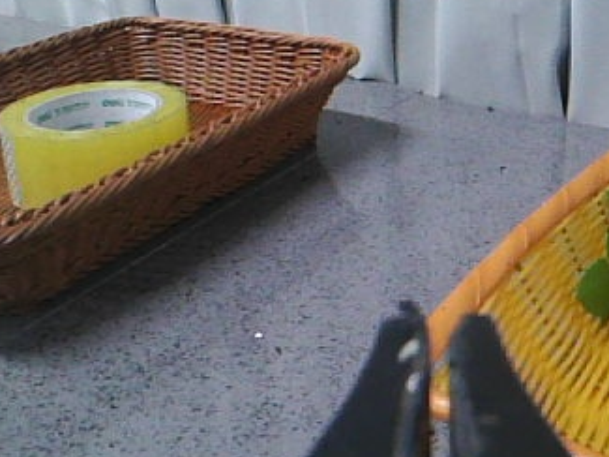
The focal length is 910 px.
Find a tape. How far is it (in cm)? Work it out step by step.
Location: (72, 133)
Edges: (5, 163), (174, 88)
Apparent span = sqrt((174 - 5)^2 + (163 - 88)^2) = 185 px
Physical span ≈ 10.8 cm
Distance from the camera = focal length * physical span / apparent span = 910 * 10.8 / 185 = 53.1 cm
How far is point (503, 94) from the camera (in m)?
0.74
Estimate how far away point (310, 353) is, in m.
0.44
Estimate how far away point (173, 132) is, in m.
0.55
